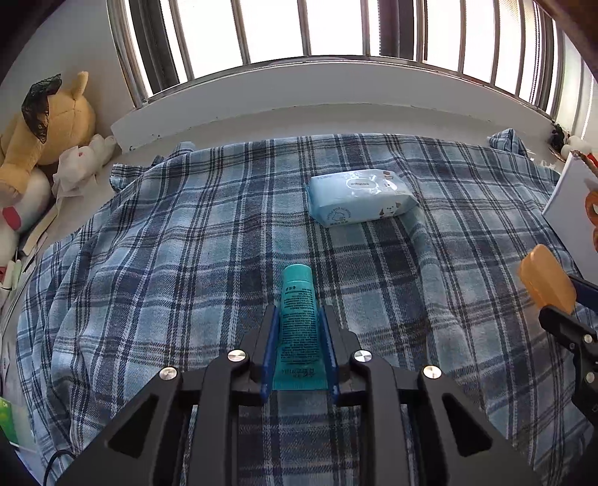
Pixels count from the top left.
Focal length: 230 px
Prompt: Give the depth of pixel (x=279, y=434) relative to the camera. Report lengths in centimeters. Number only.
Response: 9.0

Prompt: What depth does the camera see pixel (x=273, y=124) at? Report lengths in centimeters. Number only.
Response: 32.1

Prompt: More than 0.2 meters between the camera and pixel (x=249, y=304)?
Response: No.

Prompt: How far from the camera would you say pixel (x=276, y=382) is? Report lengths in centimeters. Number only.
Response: 9.3

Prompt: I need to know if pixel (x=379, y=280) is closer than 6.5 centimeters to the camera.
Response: No.

